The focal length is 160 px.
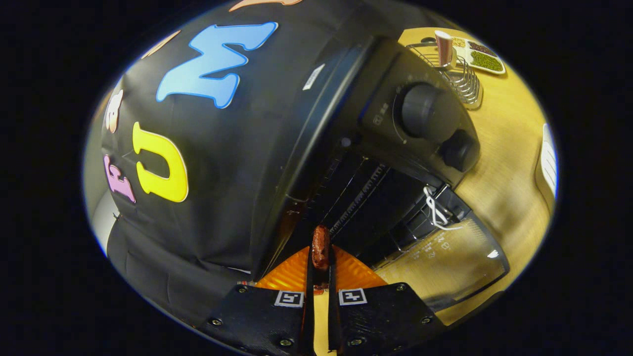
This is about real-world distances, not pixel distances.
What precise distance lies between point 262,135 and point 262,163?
9.0 cm

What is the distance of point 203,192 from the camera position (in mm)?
420

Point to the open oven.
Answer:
(376, 163)

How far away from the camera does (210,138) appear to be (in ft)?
1.11

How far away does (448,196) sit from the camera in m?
0.13

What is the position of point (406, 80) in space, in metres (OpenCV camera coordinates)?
(0.044, -0.057, 0.054)

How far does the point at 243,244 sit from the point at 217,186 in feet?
1.06

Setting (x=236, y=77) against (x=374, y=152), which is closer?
(x=374, y=152)

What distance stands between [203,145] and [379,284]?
18.84 inches

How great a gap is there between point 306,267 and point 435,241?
15.5cm

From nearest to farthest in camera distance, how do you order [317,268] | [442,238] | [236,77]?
[317,268]
[442,238]
[236,77]

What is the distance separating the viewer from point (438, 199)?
138mm

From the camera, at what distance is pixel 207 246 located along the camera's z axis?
1.740ft

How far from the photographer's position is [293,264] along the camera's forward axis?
99 mm

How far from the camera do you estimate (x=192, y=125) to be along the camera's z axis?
301 mm

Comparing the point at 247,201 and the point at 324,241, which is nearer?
the point at 324,241

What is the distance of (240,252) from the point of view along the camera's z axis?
585 mm

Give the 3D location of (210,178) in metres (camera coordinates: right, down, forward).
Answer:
(-0.324, -0.010, 0.401)
